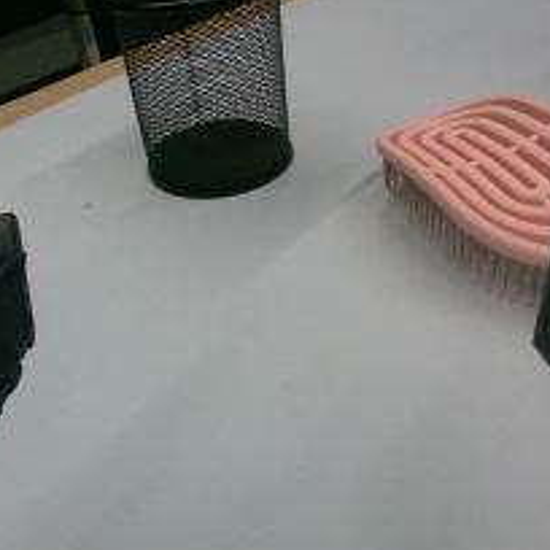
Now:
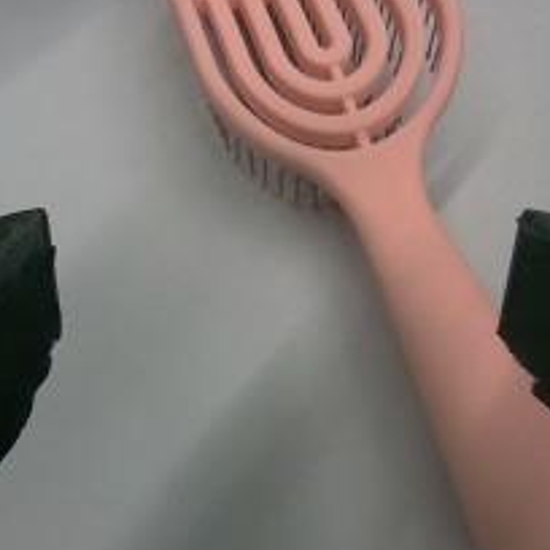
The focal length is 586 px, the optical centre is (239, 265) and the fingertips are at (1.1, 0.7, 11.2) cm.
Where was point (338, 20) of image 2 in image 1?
[536, 173]
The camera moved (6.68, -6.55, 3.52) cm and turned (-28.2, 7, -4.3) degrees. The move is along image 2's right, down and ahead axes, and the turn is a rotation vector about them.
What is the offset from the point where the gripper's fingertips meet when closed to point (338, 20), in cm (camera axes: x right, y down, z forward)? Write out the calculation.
Match in image 1: (536, 173)
Lens distortion: small
Corrected for the turn = (536, 173) rotated by (28.2, -7, 4.3) degrees = (521, -134)
Parallax in x = 521 - 338 = 183 px
Pixels from centre = 521 - 239 = 282 px
Depth = (focal length * move right - pixels from centre * move ahead) / parallax = (586 * 6.68 - 282 * 3.52) / 183 = (3914.48 - 992.64) / 183 = 2921.84 / 183 = 16.0 cm
Right of the camera = (x - centre x) * depth / focal length = (338 - 239) * 16.0 / 586 = 2.7 cm
Down from the camera = (y - centre y) * depth / focal length = (20 - 265) * 16.0 / 586 = -6.7 cm
Offset = (right, down, depth) - fingertips = (2.7, -6.7, 16.0) - (1.1, 0.7, 11.2) = (1.6, -7.4, 4.8) cm
Between the fingers? no
